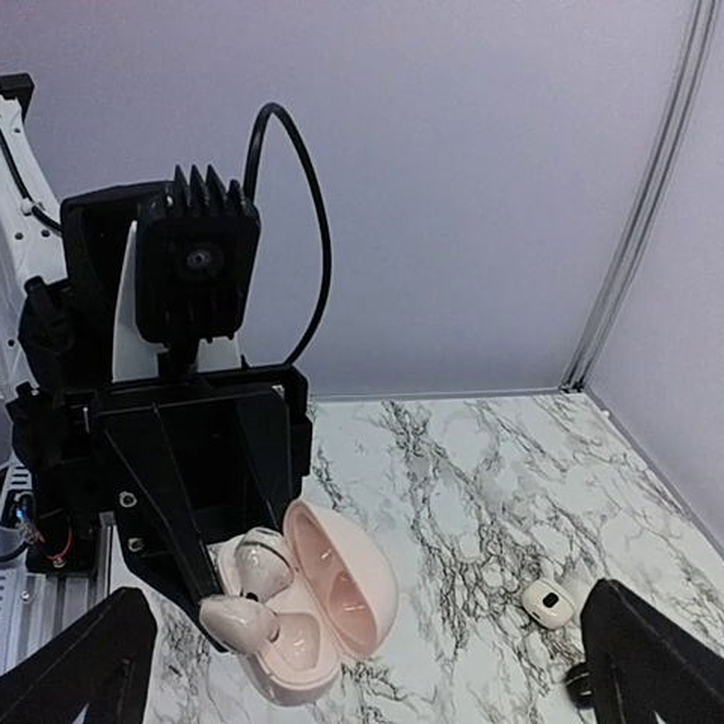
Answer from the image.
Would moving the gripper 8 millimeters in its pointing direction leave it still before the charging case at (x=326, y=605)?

yes

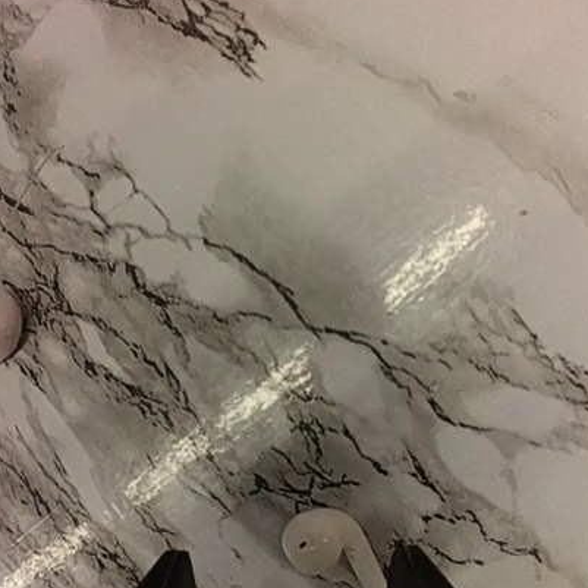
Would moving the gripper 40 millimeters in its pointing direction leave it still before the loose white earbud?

no

